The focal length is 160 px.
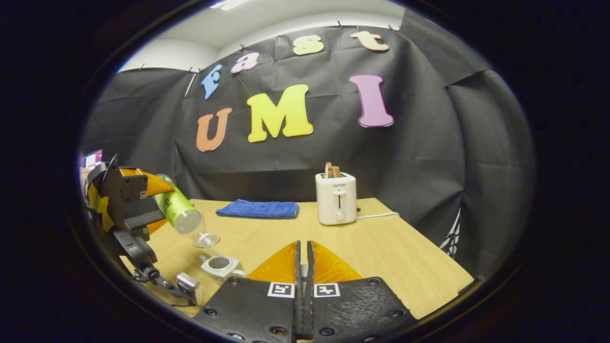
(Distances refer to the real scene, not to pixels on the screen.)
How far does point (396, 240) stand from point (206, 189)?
1.14 m

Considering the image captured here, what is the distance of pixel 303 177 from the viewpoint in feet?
2.49

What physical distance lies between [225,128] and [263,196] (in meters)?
0.55

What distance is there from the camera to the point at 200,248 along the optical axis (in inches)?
13.47

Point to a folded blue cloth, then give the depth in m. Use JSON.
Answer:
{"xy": [258, 208], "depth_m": 0.672}

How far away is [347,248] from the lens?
0.35 m

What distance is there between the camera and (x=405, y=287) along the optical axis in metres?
0.17

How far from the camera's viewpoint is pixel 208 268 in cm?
18.8

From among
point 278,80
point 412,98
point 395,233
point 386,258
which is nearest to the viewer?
point 386,258

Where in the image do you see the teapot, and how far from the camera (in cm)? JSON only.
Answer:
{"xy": [220, 263], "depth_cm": 22.1}

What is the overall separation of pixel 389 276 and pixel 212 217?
27.52 inches

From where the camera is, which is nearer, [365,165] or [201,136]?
[365,165]

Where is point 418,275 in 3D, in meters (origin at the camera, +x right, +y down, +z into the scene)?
(0.219, 0.193, 0.184)

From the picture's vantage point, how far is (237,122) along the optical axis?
0.81 metres

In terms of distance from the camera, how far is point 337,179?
0.48m

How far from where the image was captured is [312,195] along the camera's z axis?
775 millimetres

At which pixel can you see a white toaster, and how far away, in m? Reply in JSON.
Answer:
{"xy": [336, 197], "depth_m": 0.473}

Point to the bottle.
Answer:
(178,210)

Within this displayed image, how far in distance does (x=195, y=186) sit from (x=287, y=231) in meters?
0.95

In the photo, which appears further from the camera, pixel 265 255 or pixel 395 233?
pixel 395 233

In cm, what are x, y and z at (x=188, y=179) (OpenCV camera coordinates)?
(-92.2, -5.8, 101.6)

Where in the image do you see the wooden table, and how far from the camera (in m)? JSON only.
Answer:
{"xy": [381, 252], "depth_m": 0.301}
